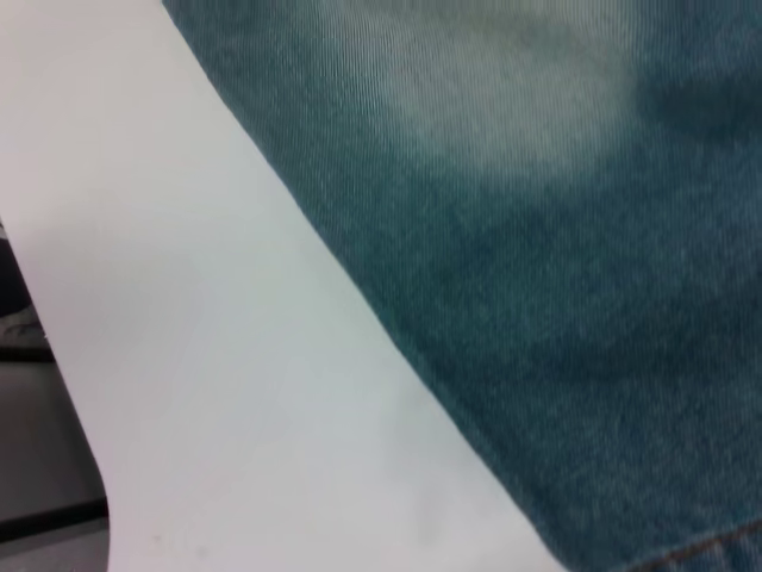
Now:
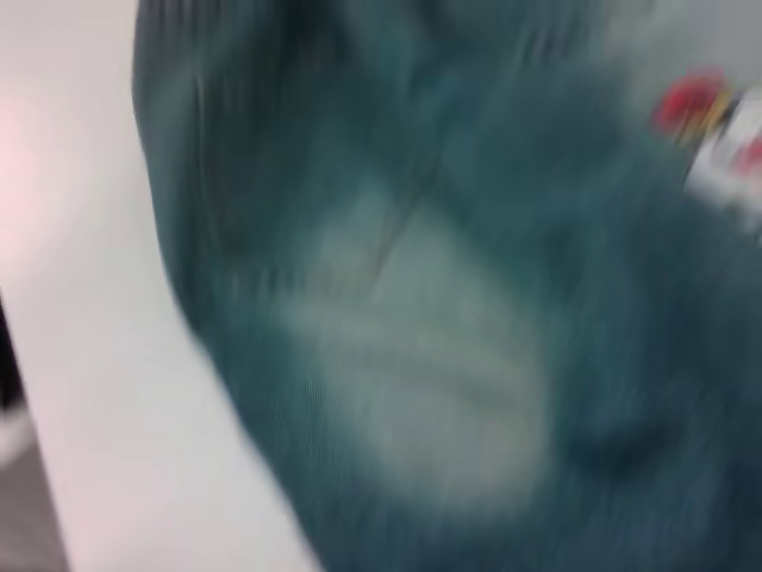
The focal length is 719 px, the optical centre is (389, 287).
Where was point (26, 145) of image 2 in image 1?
out of view
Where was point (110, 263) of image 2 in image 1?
out of view
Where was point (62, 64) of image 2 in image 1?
out of view
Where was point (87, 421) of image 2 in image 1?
[1, 61]
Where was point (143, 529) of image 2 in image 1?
[82, 194]
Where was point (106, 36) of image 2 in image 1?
out of view
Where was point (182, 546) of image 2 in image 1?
[131, 216]
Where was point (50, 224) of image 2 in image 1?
out of view
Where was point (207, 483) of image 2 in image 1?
[156, 146]
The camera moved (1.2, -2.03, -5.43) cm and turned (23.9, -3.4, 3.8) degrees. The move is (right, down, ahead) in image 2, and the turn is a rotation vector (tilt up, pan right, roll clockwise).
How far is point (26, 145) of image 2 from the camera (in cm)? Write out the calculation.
Match in image 1: out of view, so can't triangulate
Depth ≈ 50.8 cm
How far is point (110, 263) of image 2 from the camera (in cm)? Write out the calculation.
Match in image 1: out of view, so can't triangulate
Depth ≈ 41.7 cm
